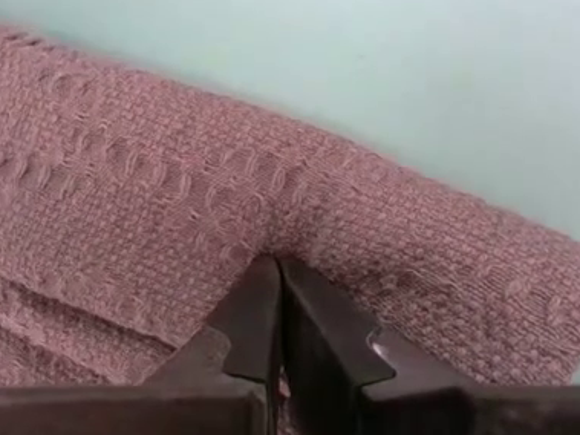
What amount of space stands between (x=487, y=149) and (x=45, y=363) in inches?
4.45

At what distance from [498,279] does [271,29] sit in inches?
2.79

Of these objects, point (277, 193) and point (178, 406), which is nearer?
point (178, 406)

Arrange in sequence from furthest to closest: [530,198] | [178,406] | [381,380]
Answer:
[530,198]
[381,380]
[178,406]

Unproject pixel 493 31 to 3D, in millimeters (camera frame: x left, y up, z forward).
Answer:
(-41, 38, 104)

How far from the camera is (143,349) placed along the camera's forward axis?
115mm

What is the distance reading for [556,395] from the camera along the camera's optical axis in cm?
3.8

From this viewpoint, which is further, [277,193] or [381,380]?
[277,193]

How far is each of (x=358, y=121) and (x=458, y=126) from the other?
20 mm

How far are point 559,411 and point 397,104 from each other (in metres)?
0.079

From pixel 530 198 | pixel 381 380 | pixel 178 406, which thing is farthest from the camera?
pixel 530 198

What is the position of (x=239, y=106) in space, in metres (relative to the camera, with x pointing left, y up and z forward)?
(0.012, 0.025, 0.110)

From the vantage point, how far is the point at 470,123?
0.345 feet

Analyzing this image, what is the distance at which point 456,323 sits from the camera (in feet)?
0.348

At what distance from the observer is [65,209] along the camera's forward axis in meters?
0.114

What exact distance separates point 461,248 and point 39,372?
103 millimetres

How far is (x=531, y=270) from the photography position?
4.12 inches

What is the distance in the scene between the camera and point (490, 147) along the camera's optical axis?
105mm

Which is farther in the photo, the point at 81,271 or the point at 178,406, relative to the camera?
the point at 81,271

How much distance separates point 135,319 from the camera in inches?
4.50

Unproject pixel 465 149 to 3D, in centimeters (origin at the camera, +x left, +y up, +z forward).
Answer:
(-3.6, 1.4, 10.6)

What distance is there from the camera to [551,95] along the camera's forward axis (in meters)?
0.103

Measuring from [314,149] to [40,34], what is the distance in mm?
76
